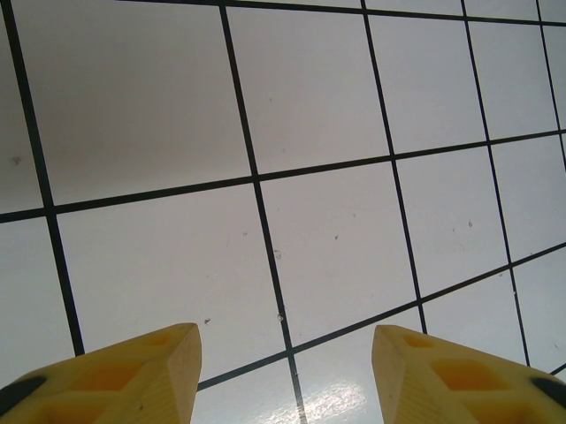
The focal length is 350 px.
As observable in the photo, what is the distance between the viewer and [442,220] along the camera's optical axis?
25.0 cm

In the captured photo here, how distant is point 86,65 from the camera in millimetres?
164

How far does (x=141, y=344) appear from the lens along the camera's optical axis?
7.7cm

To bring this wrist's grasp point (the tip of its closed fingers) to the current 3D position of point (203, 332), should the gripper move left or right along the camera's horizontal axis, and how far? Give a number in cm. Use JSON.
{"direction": "left", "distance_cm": 4.1}

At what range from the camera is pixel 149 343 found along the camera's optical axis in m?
0.079

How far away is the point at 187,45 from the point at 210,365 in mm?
168

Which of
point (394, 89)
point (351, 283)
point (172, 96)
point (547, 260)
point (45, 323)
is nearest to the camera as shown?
point (45, 323)

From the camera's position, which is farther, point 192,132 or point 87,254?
point 192,132

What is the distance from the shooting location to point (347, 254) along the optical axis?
0.216 m

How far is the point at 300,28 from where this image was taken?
0.695 ft

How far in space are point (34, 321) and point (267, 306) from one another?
0.108m

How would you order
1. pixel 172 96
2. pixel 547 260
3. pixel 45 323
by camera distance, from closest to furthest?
1. pixel 45 323
2. pixel 172 96
3. pixel 547 260

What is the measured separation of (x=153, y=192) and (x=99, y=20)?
0.283 ft

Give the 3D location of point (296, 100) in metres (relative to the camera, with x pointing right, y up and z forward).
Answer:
(0.009, 0.068, 0.208)

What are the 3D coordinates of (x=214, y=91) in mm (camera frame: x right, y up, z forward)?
(-36, 66, 188)

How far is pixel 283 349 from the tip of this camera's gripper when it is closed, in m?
0.111

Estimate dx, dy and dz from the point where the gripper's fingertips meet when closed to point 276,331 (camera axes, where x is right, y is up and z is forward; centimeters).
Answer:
(-0.4, -3.1, 10.1)

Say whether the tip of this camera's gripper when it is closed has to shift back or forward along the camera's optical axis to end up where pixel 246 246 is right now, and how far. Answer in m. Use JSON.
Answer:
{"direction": "forward", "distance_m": 0.097}

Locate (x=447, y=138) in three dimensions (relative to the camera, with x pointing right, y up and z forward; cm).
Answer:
(12.2, 5.6, 25.7)

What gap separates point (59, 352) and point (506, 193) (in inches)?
12.50

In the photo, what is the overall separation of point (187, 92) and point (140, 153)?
41mm

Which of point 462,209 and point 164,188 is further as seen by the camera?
point 462,209

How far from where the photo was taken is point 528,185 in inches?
11.53

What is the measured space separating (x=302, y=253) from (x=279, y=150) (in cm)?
6.1

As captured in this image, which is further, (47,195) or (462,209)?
(462,209)

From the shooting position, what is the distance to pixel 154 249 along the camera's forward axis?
172 mm

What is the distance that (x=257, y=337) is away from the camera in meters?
0.190
